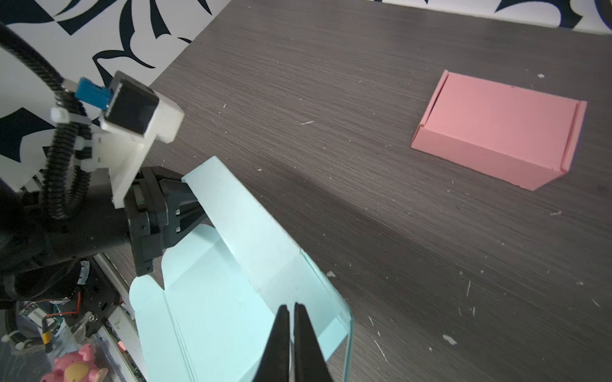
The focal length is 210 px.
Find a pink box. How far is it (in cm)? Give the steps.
Pixel: (506, 130)
Endpoints: (486, 173), (509, 85)
Apparent span = sqrt((509 - 486)^2 + (173 - 85)^2) = 91 px
Physical span ≈ 11.0 cm
Depth = focal length * physical span / apparent span = 210 * 11.0 / 91 = 25.4 cm
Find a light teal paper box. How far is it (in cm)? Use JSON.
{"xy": [266, 265], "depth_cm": 13.9}
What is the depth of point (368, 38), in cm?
43.8
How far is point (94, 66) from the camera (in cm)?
50.3
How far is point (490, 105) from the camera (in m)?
0.272
